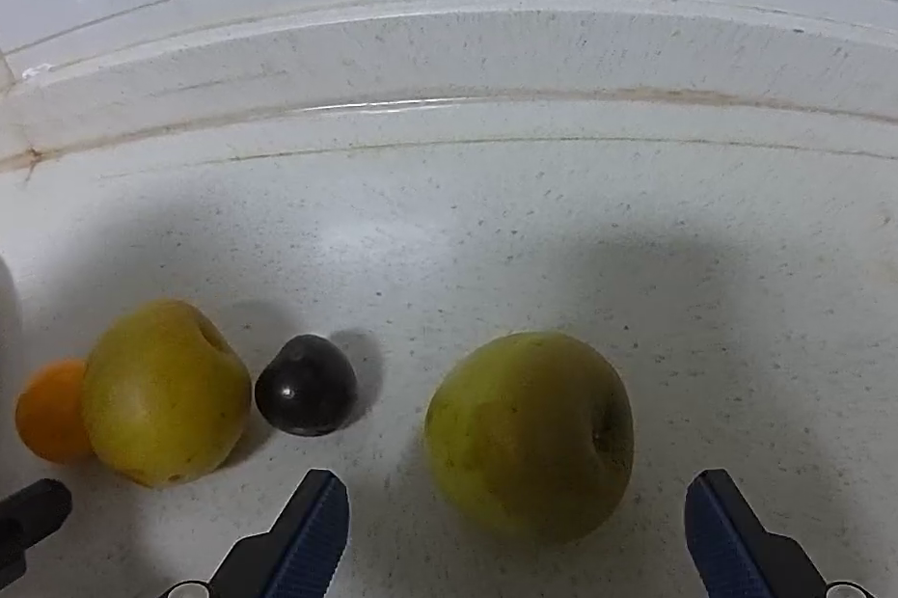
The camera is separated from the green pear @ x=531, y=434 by 0.115 m.
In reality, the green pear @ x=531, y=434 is 0.046 m wide.
